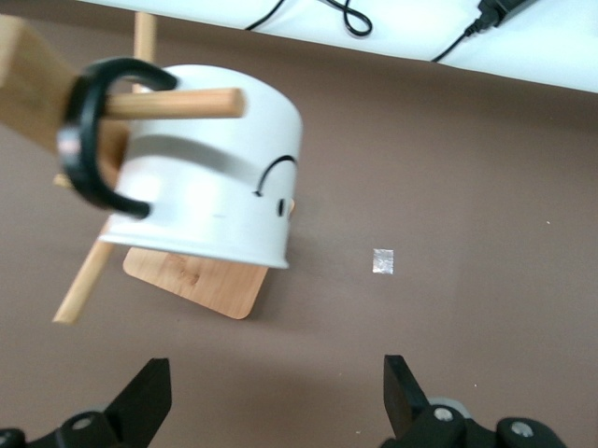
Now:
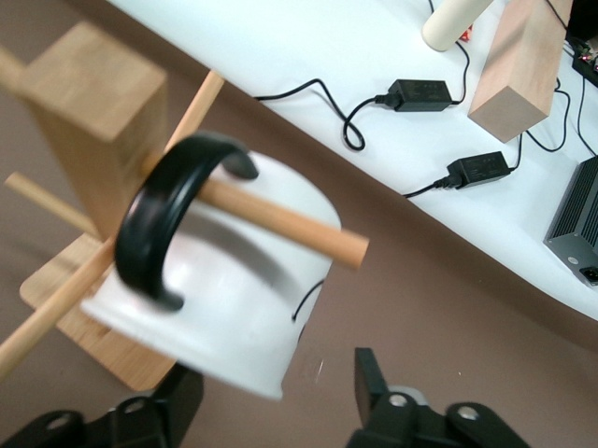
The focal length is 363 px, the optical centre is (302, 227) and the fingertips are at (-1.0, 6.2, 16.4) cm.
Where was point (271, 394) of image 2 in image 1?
[270, 263]
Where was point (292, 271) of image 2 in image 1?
[235, 151]
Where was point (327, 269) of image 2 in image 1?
[291, 144]
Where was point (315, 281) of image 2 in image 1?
[273, 156]
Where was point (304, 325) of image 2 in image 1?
[280, 200]
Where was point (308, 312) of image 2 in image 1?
[282, 186]
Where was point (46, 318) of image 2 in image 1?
[91, 261]
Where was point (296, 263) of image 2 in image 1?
[237, 144]
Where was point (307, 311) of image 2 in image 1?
[279, 186]
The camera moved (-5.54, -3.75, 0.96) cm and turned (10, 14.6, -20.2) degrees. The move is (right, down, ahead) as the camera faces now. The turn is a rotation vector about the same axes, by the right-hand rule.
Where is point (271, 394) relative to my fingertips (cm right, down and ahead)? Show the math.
Match in image 1: (270, 263)
Lens distortion: small
With the camera's turn undone = (270, 263) rotated by (-10, -14.6, 20.2) degrees = (148, 300)
Shift in x = 148 - 271 = -123 px
Pixels from centre = 148 - 302 = -154 px
Depth = (focal length * move right - pixels from centre * move ahead) / shift = (363 * (-5.54) - (-154) * 0.96) / (-123) = (-2011.02 - (-147.84)) / (-123) = -1863.18 / (-123) = 15.1 cm
Right of the camera = (x - centre x) * depth / focal length = (271 - 302) * 15.1 / 363 = -1.3 cm
Down from the camera = (y - centre y) * depth / focal length = (394 - 227) * 15.1 / 363 = 6.9 cm
Offset = (right, down, depth) - fingertips = (-1.3, 6.9, 15.1) - (-1.0, 6.2, 16.4) = (-0.3, 0.7, -1.3) cm
If I closed now, would that point be between the fingertips? yes
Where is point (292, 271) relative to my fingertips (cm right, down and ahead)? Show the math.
Match in image 1: (235, 151)
Lens distortion: small
With the camera's turn undone = (235, 151) rotated by (-10, -14.6, 20.2) degrees = (159, 175)
Shift in x = 159 - 292 = -133 px
Pixels from centre = 159 - 302 = -143 px
Depth = (focal length * move right - pixels from centre * move ahead) / shift = (363 * (-5.54) - (-143) * 0.96) / (-133) = (-2011.02 - (-137.28)) / (-133) = -1873.74 / (-133) = 14.1 cm
Right of the camera = (x - centre x) * depth / focal length = (292 - 302) * 14.1 / 363 = -0.4 cm
Down from the camera = (y - centre y) * depth / focal length = (271 - 227) * 14.1 / 363 = 1.7 cm
Offset = (right, down, depth) - fingertips = (-0.4, 1.7, 14.1) - (-1.0, 6.2, 16.4) = (0.6, -4.5, -2.3) cm
If I closed now, would that point be between the fingertips? no
